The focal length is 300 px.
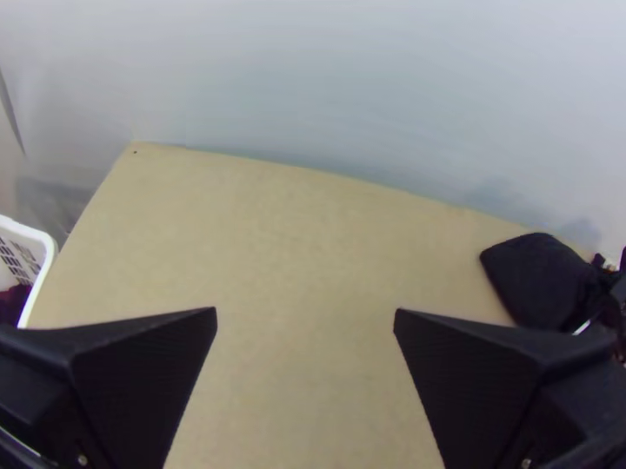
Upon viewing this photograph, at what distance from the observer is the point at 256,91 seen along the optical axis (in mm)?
399

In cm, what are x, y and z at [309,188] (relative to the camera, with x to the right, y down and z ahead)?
(-0.6, -7.0, 45.7)

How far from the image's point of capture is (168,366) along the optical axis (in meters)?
0.069

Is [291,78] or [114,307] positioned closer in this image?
[114,307]

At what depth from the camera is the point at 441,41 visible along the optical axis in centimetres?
31.5

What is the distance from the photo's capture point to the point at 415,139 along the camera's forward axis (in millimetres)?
449

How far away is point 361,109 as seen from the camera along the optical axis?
0.417m

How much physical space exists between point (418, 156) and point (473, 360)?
465 millimetres

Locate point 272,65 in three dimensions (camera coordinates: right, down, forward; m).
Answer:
(-0.054, -0.235, 0.366)

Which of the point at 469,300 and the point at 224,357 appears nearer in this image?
the point at 224,357

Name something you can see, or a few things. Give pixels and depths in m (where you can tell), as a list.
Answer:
- t-shirt (536,277): 0.400 m
- white basket (38,247)

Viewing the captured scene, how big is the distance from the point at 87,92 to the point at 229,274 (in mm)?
416

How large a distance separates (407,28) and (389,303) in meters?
0.361

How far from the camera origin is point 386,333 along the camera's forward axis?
13.32 inches

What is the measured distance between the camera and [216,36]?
0.326m

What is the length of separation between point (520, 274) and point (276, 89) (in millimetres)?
478

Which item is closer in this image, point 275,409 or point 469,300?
point 275,409

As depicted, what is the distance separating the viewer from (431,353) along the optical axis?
82 millimetres
